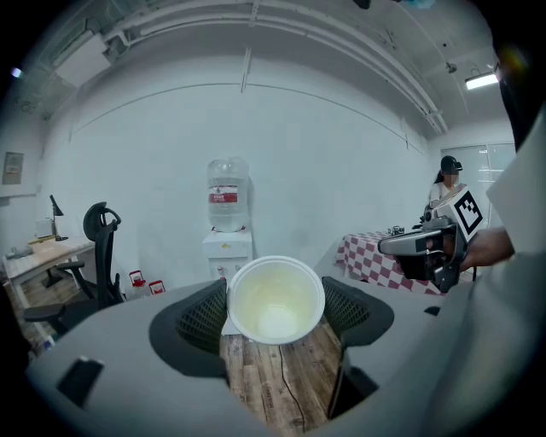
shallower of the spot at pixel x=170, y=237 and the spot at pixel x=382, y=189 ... The spot at pixel x=170, y=237
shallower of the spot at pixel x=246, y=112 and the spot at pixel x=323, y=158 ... The spot at pixel x=246, y=112
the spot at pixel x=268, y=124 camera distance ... 90.1 centimetres
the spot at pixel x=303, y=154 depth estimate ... 99.4 centimetres
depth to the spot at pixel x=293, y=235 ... 106.7 centimetres
